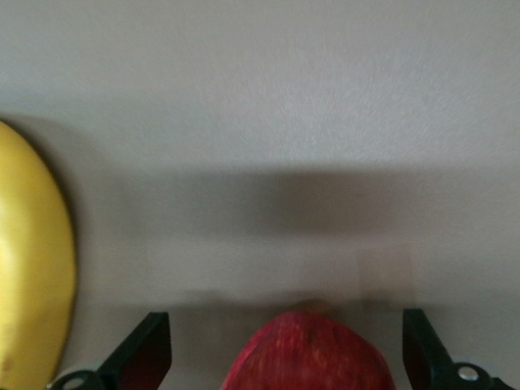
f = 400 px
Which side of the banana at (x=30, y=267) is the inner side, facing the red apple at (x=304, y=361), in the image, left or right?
right

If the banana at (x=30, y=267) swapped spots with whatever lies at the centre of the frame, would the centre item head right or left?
left

